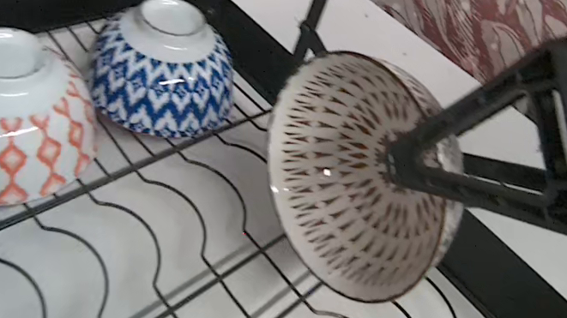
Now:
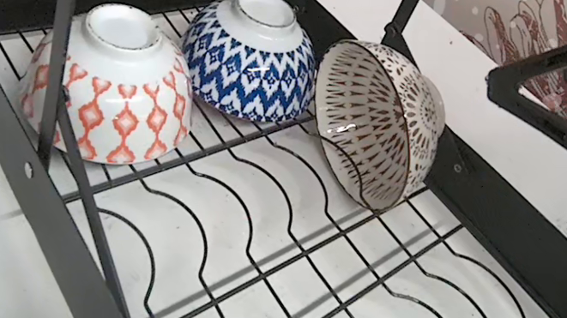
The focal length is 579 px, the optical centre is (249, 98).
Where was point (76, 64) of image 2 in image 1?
out of view
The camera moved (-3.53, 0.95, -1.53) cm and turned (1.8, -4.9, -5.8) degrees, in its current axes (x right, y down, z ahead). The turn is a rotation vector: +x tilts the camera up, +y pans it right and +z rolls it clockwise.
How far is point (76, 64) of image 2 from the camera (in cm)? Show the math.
Match in image 1: out of view, so can't triangulate
Depth ≈ 34.3 cm
